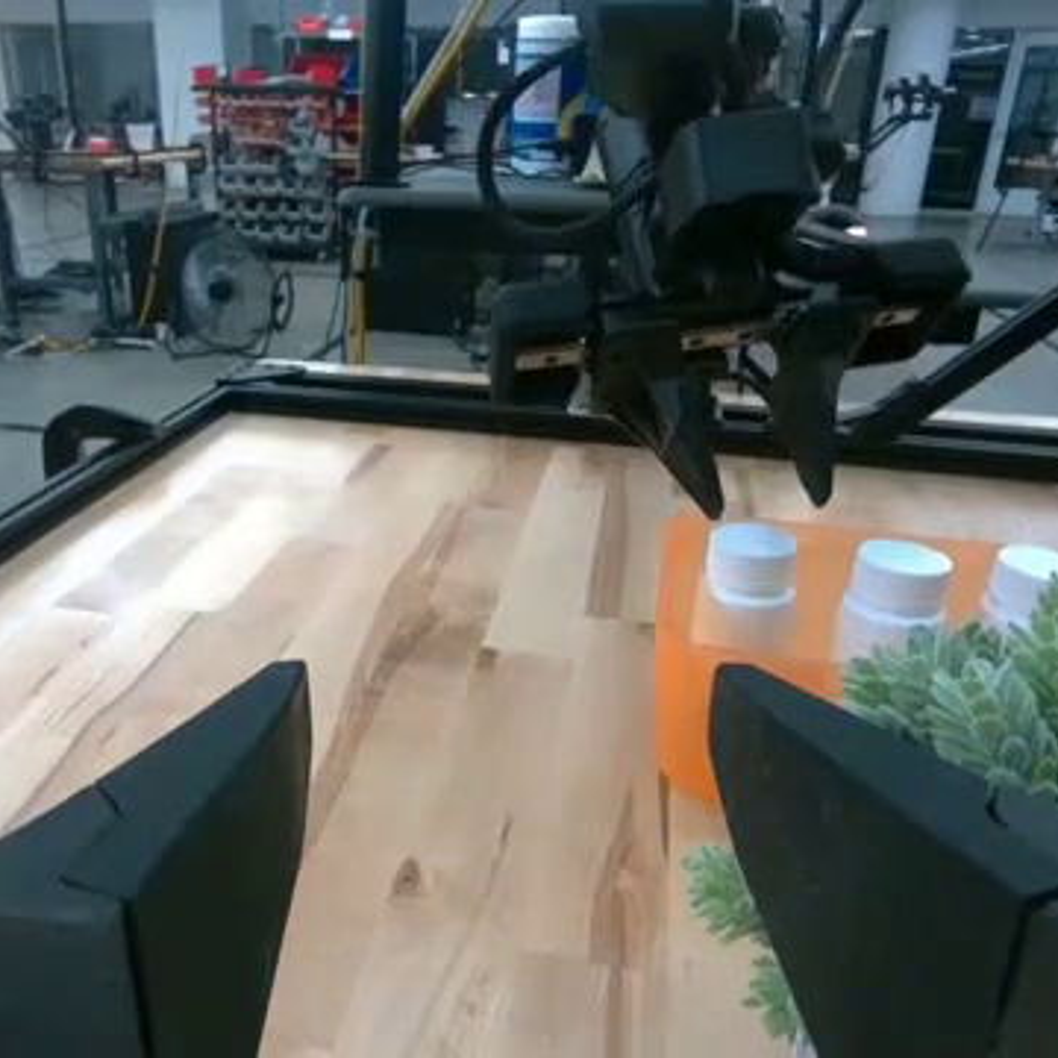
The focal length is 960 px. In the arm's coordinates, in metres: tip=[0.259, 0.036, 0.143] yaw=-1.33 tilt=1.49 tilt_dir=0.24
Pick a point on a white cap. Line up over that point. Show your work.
White cap: pixel (900, 574)
Going straight down, the gripper lands: below the picture
Gap right in the picture ≈ 0.169 m
Gap up in the picture ≈ 0.230 m
Picture right, in the arm's axes = (cos(yaw), sin(yaw)) = (cos(-1.33), sin(-1.33)) = (0.238, -0.971)
Picture up, in the arm's axes = (-sin(yaw), cos(yaw)) = (0.971, 0.238)
Move = gap right × picture right + gap up × picture up = 0.169 × (0.238, -0.971) + 0.230 × (0.971, 0.238) = (0.264, -0.109) m
Goal = tip + move = (0.259, 0.036) + (0.264, -0.109) = (0.523, -0.073) m
Distance to move = √(0.264² + (-0.109)²) = 0.286 m
Lined up before moving (within 0.02 m)? 0.286 ≥ 0.02, so no
